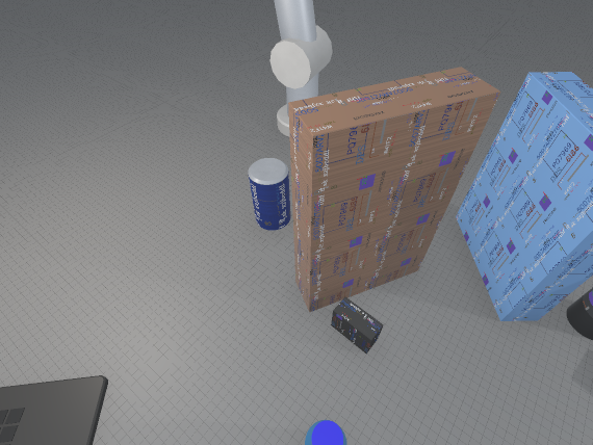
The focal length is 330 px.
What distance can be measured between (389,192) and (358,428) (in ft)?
0.951

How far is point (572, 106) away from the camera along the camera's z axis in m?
0.363

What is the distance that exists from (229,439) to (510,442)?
337 mm

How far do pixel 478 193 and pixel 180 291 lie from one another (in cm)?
51.2

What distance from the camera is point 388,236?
17.06 inches

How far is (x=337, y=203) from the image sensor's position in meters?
0.344

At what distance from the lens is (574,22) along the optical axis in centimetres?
129.5

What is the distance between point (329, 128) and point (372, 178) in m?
0.085

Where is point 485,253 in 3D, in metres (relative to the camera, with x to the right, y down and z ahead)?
(0.305, 0.049, 0.529)

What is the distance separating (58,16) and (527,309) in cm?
186.0

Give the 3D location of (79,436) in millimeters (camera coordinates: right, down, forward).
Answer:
(-254, 251, 403)

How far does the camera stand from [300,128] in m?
0.296

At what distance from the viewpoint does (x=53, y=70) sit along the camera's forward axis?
1.064m

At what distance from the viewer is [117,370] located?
1.516ft

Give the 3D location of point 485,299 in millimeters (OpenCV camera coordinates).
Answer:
(297, 121, 516)

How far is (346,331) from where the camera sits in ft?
1.529

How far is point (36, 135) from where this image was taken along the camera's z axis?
830 mm

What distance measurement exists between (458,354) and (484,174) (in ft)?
0.920
